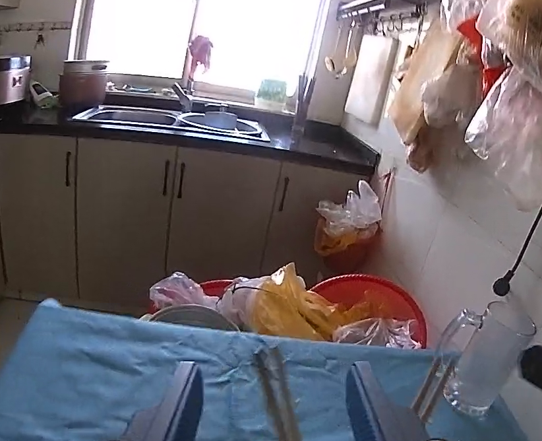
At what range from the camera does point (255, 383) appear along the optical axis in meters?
0.471

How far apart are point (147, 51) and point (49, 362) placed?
1.745 m

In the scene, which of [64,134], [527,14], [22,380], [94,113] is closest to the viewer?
[22,380]

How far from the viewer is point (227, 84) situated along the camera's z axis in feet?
6.246

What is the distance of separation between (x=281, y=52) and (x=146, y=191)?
0.979m

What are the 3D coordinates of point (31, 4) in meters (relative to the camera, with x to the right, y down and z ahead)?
(-1.144, -1.079, 1.510)

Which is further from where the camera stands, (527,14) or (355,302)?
(355,302)

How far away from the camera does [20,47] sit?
5.177 ft

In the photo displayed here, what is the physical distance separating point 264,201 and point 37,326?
3.479 ft

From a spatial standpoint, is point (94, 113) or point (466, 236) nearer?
point (466, 236)

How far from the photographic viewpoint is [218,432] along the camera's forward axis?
39.1 centimetres

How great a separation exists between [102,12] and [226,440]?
198.3 centimetres

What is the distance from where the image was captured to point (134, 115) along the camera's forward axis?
1535 millimetres

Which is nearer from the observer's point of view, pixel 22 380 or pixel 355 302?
pixel 22 380

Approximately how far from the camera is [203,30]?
1792 millimetres

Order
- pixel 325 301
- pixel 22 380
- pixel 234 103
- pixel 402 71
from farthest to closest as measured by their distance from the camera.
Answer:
pixel 234 103
pixel 402 71
pixel 325 301
pixel 22 380

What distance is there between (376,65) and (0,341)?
1808mm

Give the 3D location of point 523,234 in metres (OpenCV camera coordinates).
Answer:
(0.491, 0.014, 0.681)

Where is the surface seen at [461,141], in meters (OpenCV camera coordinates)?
(0.451, -0.198, 0.885)

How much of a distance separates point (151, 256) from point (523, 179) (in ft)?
4.226

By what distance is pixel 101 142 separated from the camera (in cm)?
131.3

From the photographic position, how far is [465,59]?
0.777 metres

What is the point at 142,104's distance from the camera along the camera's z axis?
5.799 feet
